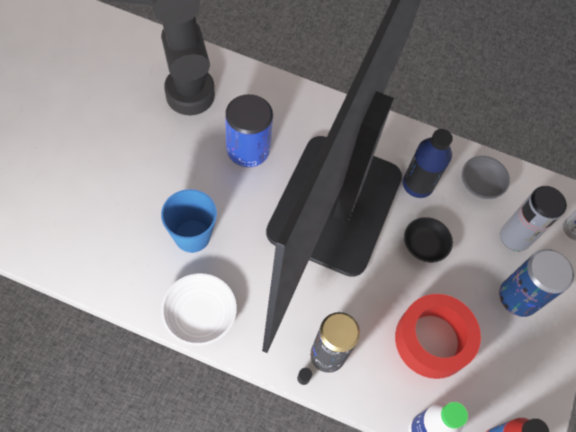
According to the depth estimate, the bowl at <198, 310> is 985 millimeters from the camera.
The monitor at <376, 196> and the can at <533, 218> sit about 246 millimeters from each other.
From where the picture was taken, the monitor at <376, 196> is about 1082 millimeters away.
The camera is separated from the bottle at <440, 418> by 819 millimeters.
